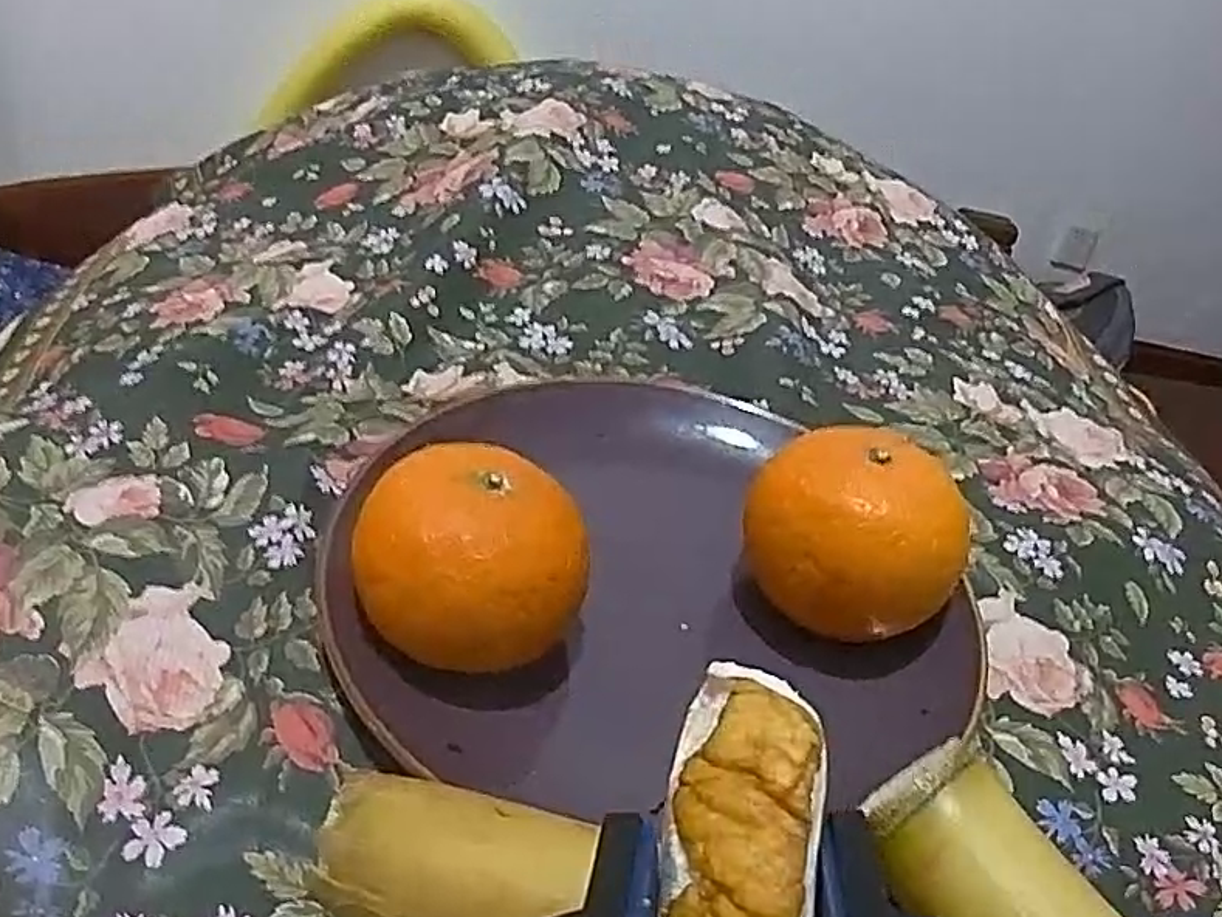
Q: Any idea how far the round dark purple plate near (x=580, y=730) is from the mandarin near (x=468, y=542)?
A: 2.3 inches
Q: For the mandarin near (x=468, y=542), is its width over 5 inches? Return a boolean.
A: false
